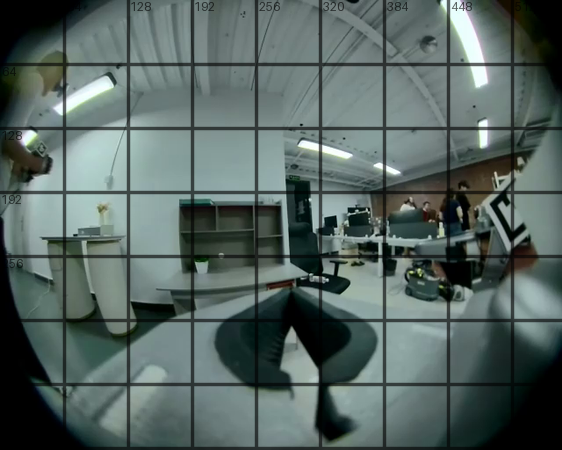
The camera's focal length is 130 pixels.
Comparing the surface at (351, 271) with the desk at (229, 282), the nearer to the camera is the desk at (229, 282).
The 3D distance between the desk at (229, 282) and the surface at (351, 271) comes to 2.74 meters.
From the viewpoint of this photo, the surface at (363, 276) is 2.34 meters away.
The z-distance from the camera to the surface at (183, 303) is 0.75 meters.
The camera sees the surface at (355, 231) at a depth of 2.76 meters.
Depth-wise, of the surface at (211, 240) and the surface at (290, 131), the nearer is the surface at (211, 240).
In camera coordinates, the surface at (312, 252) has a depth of 1.68 meters.
